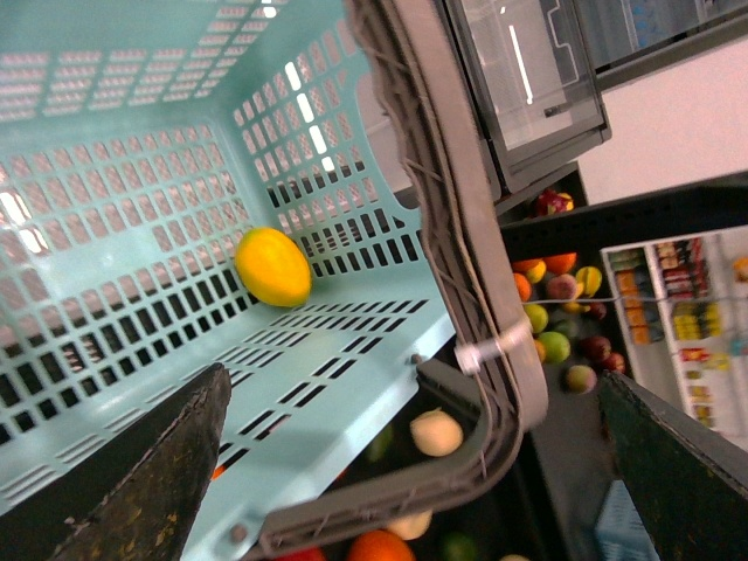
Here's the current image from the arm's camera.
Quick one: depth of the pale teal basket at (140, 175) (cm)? 36.7 centimeters
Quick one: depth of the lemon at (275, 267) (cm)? 39.1 centimeters
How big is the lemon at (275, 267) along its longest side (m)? 0.080 meters
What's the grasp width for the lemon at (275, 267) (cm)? 5.6 centimeters
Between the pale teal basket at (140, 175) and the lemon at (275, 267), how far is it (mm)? 127 millimeters
